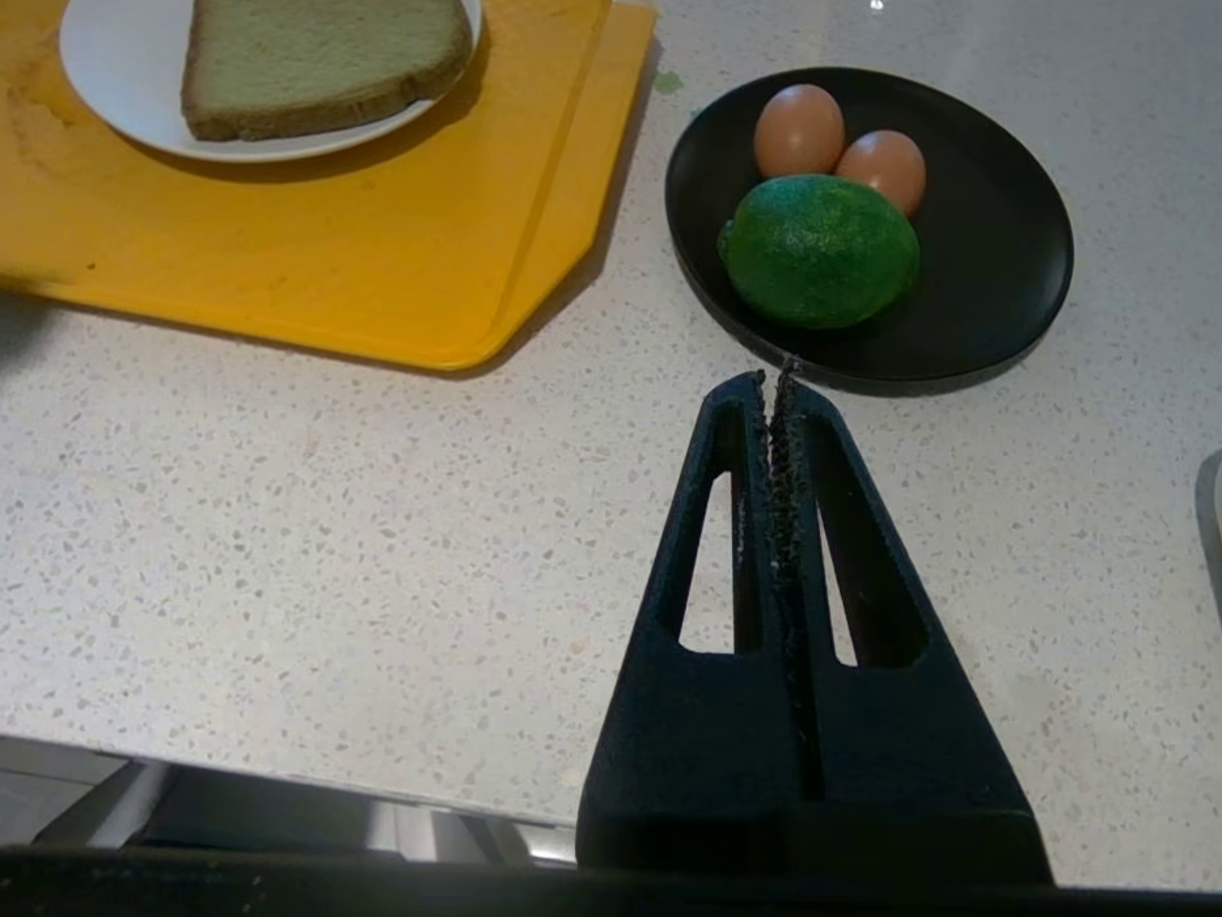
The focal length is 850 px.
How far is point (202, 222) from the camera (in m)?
0.388
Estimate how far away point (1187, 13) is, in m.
0.540
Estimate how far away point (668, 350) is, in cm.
38.3
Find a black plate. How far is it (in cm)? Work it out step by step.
Position in the image: (1009, 250)
Edges: (674, 149), (1057, 313)
Apparent size = √((1057 - 674)² + (313 - 149)²) = 417 px
Actual size ≈ 20.0 cm
Depth = focal length · actual size / apparent size = 850 · 20.0 / 417 = 40.8 cm
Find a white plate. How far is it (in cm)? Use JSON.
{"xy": [110, 54], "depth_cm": 41.2}
